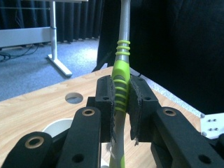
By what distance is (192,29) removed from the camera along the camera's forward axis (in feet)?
3.499

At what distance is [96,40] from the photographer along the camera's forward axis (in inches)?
104.29

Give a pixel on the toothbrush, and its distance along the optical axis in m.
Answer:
(121,84), 0.099 m

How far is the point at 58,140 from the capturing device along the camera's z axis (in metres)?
0.065

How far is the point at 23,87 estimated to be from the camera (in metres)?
1.339

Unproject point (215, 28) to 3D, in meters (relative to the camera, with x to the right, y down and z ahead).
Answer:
(0.649, -0.348, 0.972)

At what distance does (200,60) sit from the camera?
108.2 centimetres

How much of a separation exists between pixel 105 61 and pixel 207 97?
3.229ft

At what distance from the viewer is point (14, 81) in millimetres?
1378

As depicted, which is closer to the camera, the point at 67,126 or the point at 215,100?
the point at 67,126

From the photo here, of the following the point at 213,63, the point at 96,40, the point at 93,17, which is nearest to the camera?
the point at 213,63

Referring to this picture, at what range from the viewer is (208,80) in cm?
108.3

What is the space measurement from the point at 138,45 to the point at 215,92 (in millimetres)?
716

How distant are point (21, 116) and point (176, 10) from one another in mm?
1177

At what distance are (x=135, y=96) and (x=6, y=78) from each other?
1.657 metres

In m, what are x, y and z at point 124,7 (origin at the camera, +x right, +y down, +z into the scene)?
(0.009, -0.059, 0.118)

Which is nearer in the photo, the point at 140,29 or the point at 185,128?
the point at 185,128

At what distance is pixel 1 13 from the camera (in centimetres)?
158.4
